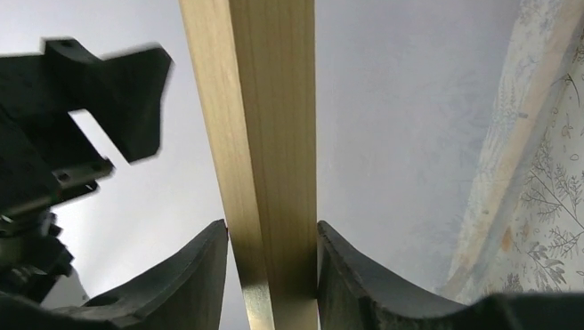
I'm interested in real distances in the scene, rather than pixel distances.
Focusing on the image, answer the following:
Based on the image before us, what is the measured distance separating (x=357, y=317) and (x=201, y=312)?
4.1cm

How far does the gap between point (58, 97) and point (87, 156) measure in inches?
1.59

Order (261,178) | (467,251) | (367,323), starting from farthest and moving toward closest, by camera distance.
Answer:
(467,251) → (261,178) → (367,323)

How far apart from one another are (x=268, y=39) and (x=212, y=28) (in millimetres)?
10

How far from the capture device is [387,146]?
24.37 inches

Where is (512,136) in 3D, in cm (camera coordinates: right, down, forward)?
(23.5, -3.0, 42.4)

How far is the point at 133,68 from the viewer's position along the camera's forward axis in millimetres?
186

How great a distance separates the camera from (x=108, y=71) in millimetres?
197

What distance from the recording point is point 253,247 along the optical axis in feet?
0.326

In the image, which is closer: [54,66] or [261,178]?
[261,178]

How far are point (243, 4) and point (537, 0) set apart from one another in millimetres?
446

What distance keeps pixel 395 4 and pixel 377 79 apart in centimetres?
10.2

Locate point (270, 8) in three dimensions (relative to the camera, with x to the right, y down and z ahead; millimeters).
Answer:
(-4, -28, 69)

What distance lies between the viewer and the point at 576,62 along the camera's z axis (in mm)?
309

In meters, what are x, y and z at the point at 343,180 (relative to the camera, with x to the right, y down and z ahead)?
(0.087, 0.026, 0.665)

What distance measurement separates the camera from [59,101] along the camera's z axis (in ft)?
0.730

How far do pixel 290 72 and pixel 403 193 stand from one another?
0.604m

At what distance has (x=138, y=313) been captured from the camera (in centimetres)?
6.1

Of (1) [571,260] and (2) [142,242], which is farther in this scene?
(2) [142,242]

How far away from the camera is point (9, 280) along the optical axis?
26.3 cm

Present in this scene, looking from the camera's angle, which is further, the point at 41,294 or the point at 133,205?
the point at 133,205

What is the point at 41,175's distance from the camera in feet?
0.608

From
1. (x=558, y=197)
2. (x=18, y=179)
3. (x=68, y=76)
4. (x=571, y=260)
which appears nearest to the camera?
(x=18, y=179)
